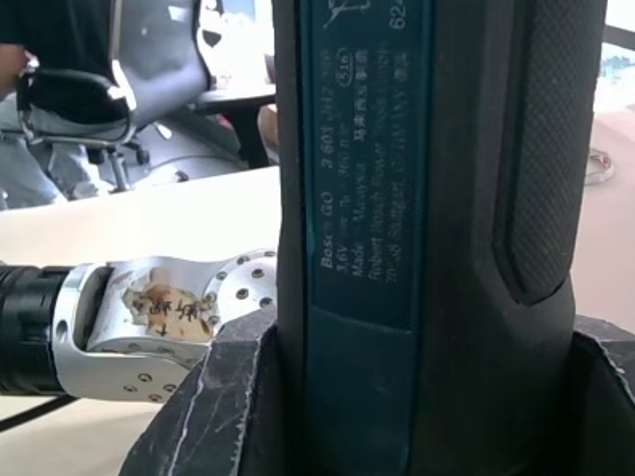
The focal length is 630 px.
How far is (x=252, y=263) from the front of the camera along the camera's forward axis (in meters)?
0.271

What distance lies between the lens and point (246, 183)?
2.145 ft

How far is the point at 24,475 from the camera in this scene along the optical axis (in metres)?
0.341

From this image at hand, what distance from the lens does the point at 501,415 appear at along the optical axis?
0.071 m

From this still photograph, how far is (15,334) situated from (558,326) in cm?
26.1

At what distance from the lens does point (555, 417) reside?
7.7 cm

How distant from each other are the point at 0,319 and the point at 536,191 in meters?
0.271

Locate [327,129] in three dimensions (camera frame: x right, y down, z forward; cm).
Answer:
(0.1, -1.1, 6.5)

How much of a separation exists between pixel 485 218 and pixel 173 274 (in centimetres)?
22.9

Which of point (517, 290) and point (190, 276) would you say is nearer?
point (517, 290)

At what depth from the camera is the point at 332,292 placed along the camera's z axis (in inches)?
2.76

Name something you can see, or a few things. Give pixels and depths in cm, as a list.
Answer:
- electric screwdriver (417, 161): 6.2 cm

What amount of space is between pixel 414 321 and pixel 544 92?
27 millimetres

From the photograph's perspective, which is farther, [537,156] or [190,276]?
[190,276]

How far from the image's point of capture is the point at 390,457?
7.3 cm

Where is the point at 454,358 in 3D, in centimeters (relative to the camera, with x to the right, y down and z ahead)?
(1.5, 1.3, 6.7)

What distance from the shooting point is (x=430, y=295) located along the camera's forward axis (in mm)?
65
